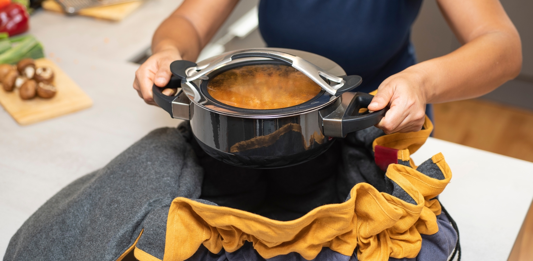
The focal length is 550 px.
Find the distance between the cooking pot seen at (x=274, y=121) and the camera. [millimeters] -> 780 millimeters.
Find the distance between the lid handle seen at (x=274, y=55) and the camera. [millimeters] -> 820 millimeters.
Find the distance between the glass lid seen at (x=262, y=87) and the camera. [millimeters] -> 888 millimeters.
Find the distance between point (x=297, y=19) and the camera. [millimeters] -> 1318 millimeters.
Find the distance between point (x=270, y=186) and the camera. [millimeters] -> 1103 millimeters.
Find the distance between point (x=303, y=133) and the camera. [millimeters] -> 805 millimeters.
